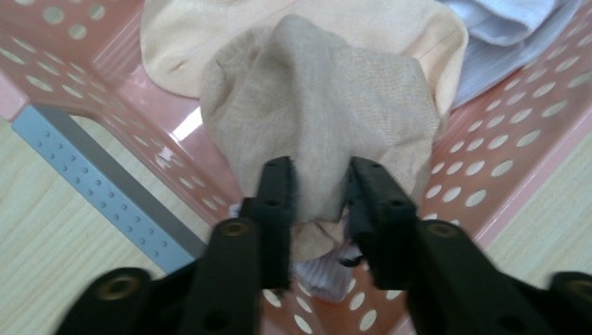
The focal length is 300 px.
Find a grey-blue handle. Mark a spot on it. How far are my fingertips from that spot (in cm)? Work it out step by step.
Where the fingertips would meet: at (321, 187), depth ≈ 11.4 cm
Grey-blue handle: at (90, 189), depth ≈ 10.1 cm
Forward = object depth − fingertip depth = 10.1 − 11.4 = -1.3 cm
Right of the fingertips ≈ -7.8 cm
Down from the fingertips ≈ 0.0 cm
Distance = √(forward² + right² + down²) = √((-1.3)² + (-7.8)² + 0.0²) = 7.9 cm
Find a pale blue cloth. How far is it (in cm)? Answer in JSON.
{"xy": [510, 27], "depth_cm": 15.0}
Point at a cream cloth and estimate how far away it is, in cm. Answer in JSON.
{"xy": [390, 27], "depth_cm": 15.7}
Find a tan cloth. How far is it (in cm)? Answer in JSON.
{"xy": [328, 105], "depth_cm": 10.2}
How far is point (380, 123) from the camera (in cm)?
11.8
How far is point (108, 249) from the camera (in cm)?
18.4
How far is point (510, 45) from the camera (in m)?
0.161
